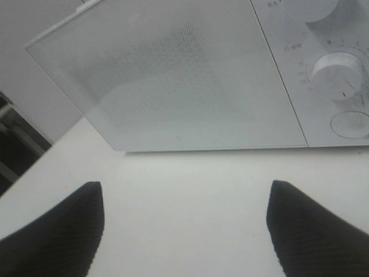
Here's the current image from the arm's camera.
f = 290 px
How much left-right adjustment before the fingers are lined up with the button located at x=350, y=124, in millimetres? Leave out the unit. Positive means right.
+161
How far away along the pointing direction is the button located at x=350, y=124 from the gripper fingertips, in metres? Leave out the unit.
0.155
